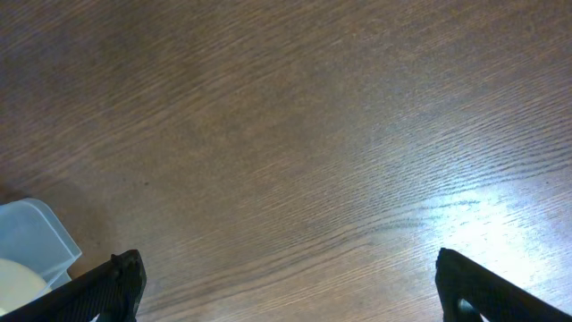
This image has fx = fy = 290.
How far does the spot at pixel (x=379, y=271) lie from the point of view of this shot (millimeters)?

263 millimeters

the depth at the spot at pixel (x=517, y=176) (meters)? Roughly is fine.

0.24 meters

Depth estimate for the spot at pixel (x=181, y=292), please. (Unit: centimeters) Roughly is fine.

28 centimeters

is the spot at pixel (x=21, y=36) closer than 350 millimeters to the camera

Yes

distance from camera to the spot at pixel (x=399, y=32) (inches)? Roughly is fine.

8 inches

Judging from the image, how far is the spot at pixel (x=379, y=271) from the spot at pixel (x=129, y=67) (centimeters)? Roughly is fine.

27 centimeters

